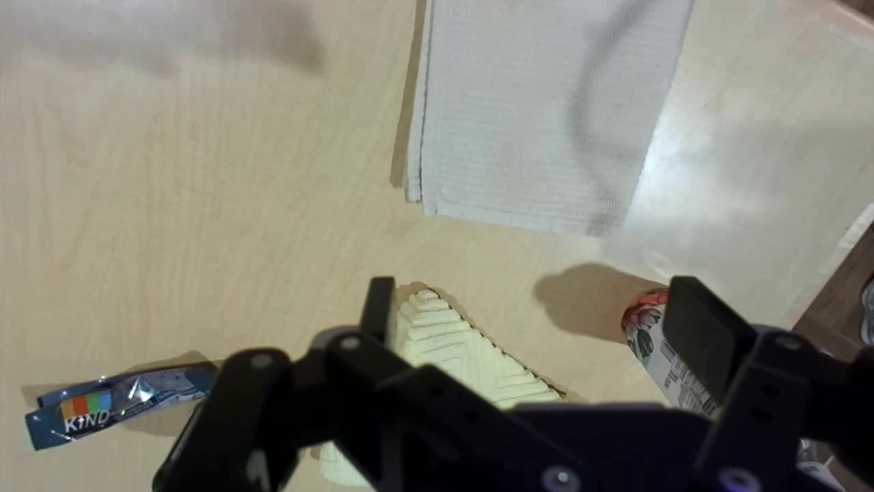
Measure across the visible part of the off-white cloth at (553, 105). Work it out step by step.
Actual size ~ 18.2 cm
Edge pixels: (418, 85), (656, 121)
Apparent size = sqrt((656 - 418)**2 + (121 - 85)**2) = 241 px
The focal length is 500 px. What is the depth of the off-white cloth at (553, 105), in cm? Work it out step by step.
Distance from the camera = focal length * actual size / apparent size = 500 * 18.2 / 241 = 37.8 cm
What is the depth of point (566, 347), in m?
0.46
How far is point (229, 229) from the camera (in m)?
0.40
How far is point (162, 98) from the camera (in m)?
0.36
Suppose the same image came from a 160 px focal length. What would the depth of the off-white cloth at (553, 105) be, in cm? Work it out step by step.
Distance from the camera = focal length * actual size / apparent size = 160 * 18.2 / 241 = 12.1 cm
